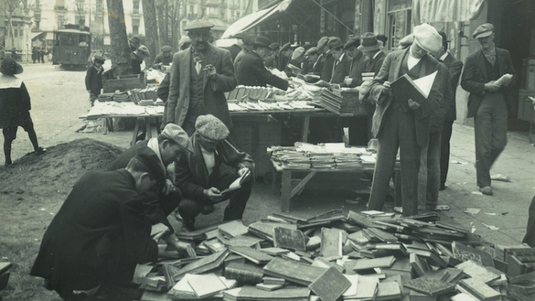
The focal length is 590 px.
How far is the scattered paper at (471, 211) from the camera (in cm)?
740.4
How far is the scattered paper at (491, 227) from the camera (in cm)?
678.1
